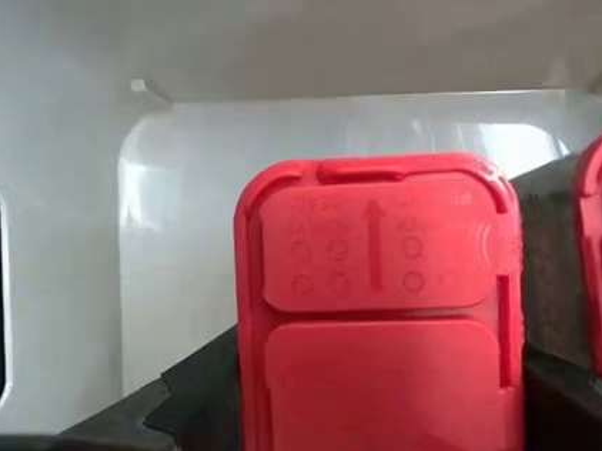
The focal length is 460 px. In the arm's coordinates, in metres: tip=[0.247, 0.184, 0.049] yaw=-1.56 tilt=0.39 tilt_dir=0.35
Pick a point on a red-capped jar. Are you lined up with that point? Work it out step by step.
Red-capped jar: pixel (378, 343)
Spot straight below the gripper: (370, 338)
Gap right in the image ≈ 0.002 m
Gap up in the image ≈ 0.005 m
Image right, in the arm's axes = (cos(yaw), sin(yaw)) = (cos(-1.56), sin(-1.56)) = (0.011, -1.000)
Image up, in the arm's axes = (-sin(yaw), cos(yaw)) = (1.000, 0.011)
Move = gap right * image right + gap up * image up = 0.002 * (0.011, -1.000) + 0.005 * (1.000, 0.011) = (0.005, -0.002) m
New position = tip + move = (0.247, 0.184) + (0.005, -0.002) = (0.252, 0.182) m
Distance to move = sqrt(0.005^2 + (-0.002)^2) = 0.005 m
Lined up (within 0.02 m)? 0.005 < 0.02, so yes
